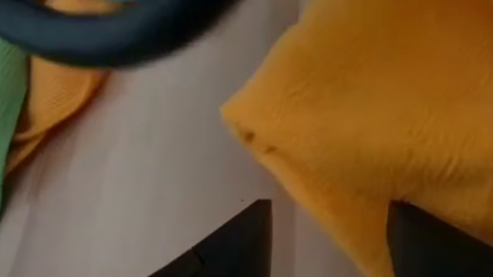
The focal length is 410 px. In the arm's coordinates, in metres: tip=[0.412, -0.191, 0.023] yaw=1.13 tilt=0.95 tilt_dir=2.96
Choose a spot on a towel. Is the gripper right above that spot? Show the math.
Towel: at (367, 242)
Where the gripper would land: (349, 238)
Error right in the picture ~ 0.004 m
Error up in the picture ~ -0.001 m
Picture right, in the arm's axes = (cos(yaw), sin(yaw)) = (cos(1.13), sin(1.13)) = (0.427, 0.904)
Picture up, in the arm's axes = (-sin(yaw), cos(yaw)) = (-0.904, 0.427)
Move = error right * picture right + error up * picture up = 0.004 * (0.427, 0.904) + (-0.001) * (-0.904, 0.427) = (0.003, 0.003) m
Goal = tip + move = (0.412, -0.191) + (0.003, 0.003) = (0.415, -0.188) m
Length of the move = sqrt(0.003**2 + 0.003**2) = 0.004 m
Lined up (within 0.02 m)? 0.004 < 0.02, so yes
